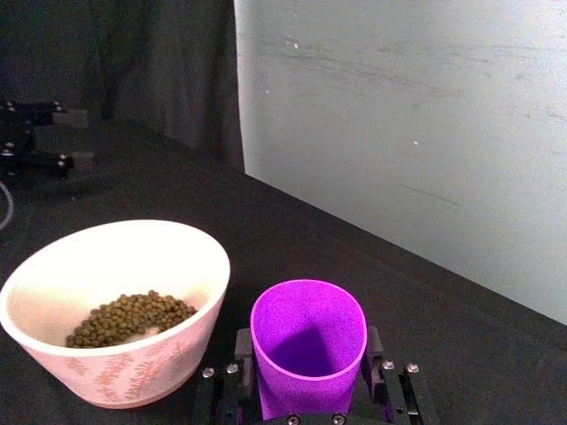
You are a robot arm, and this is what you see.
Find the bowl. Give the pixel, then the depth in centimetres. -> (54, 353), 17 cm
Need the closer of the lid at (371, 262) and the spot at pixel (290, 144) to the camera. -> No lid in view, so I can't say.
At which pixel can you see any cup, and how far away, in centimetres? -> (308, 341), 17 cm
